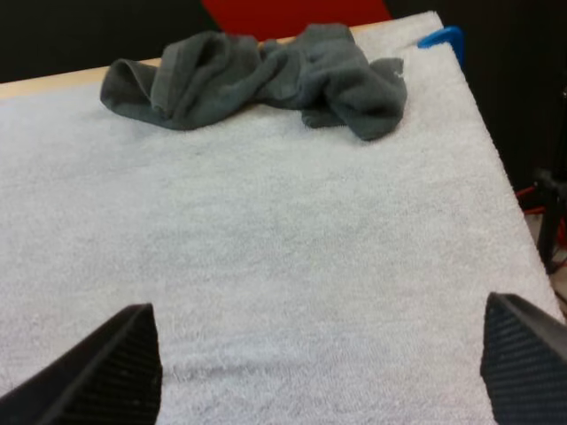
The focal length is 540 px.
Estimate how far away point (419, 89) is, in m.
0.605
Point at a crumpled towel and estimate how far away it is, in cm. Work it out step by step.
Location: (267, 74)
Endpoints: (109, 68), (405, 85)
Apparent span = √((405 - 109)² + (85 - 68)²) = 296 px
Actual span ≈ 34.0 cm
Distance = focal length × actual span / apparent span = 540 × 34.0 / 296 = 62.0 cm
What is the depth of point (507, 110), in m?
1.113
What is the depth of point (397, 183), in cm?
50.6
